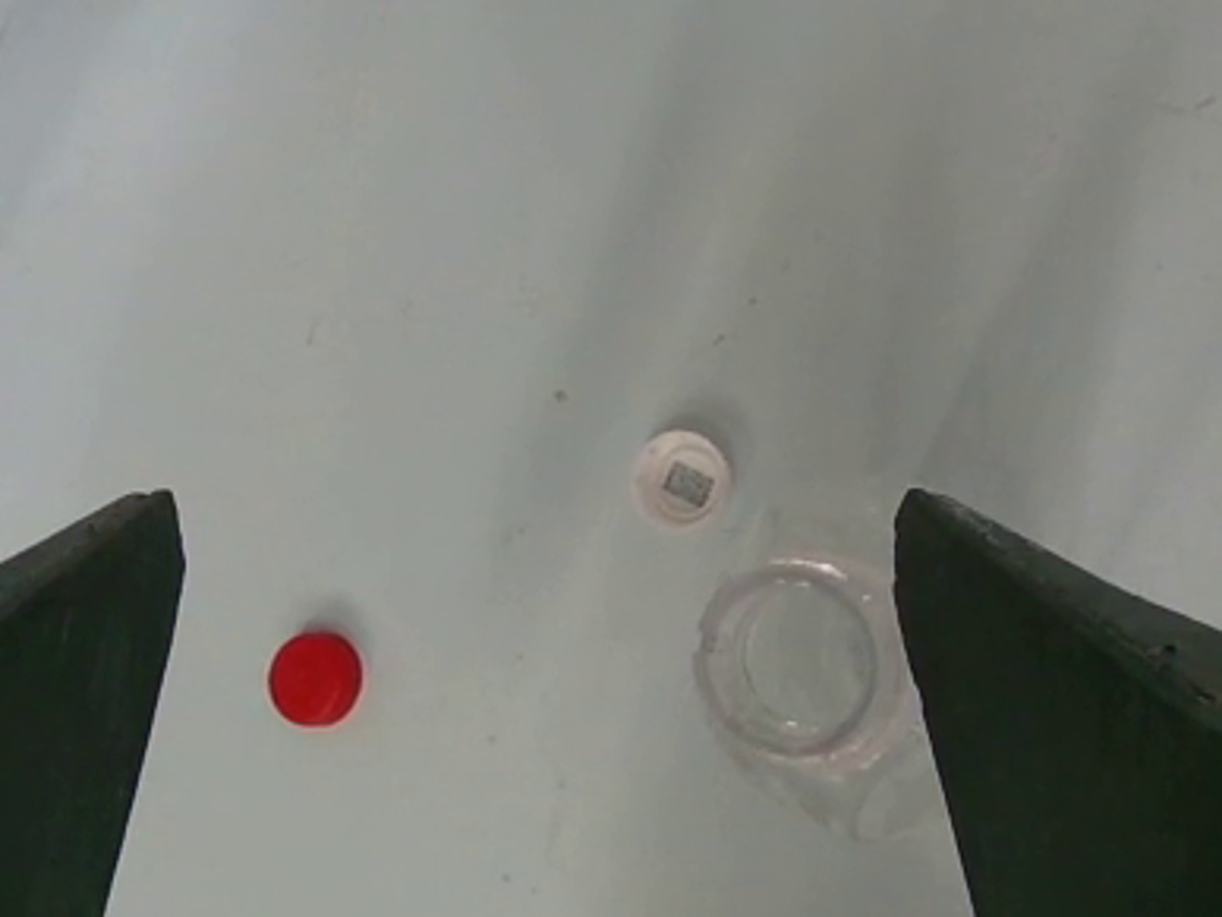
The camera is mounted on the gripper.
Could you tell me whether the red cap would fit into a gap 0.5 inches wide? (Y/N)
N.
